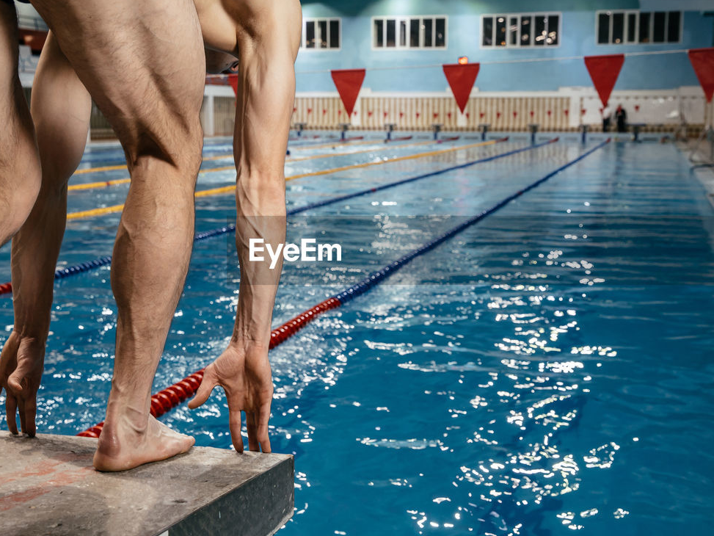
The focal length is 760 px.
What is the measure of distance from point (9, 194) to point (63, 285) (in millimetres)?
3629

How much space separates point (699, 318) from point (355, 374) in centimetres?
191

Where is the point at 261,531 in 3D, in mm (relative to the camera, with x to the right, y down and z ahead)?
(-165, 456, 1339)

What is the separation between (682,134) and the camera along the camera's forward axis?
2442cm

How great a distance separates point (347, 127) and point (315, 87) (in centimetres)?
301

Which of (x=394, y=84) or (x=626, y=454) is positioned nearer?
(x=626, y=454)

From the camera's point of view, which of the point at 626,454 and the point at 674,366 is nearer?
the point at 626,454

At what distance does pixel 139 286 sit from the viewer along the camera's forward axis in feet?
4.21

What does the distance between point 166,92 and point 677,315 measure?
3325 mm

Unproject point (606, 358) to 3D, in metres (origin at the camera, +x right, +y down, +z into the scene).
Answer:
(1.04, 0.38, 3.19)

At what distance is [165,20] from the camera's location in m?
1.15

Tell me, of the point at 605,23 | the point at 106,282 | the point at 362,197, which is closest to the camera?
the point at 106,282

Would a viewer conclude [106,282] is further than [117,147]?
No

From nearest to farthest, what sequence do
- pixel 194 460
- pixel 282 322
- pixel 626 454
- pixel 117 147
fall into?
pixel 194 460, pixel 626 454, pixel 282 322, pixel 117 147

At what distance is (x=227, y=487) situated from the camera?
123cm

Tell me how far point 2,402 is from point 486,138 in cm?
2574

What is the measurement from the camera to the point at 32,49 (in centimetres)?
2212

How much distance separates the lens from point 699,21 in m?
26.1

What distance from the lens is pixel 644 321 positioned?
3.77 meters

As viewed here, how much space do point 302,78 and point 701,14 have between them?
1512 cm

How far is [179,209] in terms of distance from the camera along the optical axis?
1315 millimetres

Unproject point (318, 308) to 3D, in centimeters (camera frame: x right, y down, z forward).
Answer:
(-20, 21, 397)

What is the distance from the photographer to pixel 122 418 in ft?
4.27
